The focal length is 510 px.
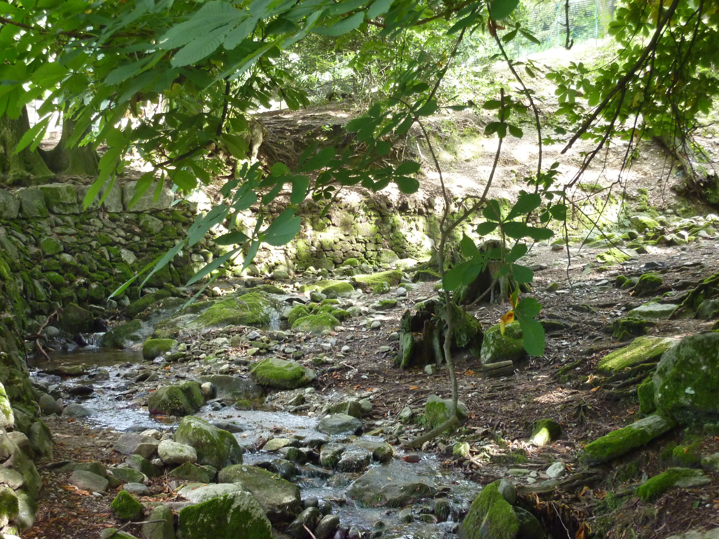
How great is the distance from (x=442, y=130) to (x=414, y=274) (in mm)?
4347

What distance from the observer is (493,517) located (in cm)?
253

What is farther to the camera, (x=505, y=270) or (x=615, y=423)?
(x=615, y=423)

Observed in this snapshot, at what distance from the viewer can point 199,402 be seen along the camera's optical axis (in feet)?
16.3

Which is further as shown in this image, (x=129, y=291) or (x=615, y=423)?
(x=129, y=291)

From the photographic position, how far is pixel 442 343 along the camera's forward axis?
532 centimetres

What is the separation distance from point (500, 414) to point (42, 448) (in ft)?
9.95

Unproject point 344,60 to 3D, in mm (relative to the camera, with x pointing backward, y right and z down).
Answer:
(-10523, -322, -4355)

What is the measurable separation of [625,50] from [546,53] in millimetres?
19599

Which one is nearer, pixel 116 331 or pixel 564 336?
pixel 564 336

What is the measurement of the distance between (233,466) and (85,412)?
207 centimetres

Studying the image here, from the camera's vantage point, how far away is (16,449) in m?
2.40

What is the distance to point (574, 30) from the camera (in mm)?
12156

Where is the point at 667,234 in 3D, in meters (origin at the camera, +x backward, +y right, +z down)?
(-10.07, 6.13, -0.70)

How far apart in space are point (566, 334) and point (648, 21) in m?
2.75

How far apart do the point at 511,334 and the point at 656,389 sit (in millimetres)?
2003

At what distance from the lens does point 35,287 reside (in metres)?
7.79

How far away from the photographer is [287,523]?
2.86 meters

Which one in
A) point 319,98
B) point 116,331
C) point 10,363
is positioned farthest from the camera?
point 319,98

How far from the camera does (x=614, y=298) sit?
19.2 ft

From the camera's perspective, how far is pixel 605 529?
92.3 inches

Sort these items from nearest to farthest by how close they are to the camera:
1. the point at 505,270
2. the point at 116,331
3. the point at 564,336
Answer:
the point at 505,270 < the point at 564,336 < the point at 116,331

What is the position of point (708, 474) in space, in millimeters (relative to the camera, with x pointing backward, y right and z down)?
(-2244, 1546, 908)
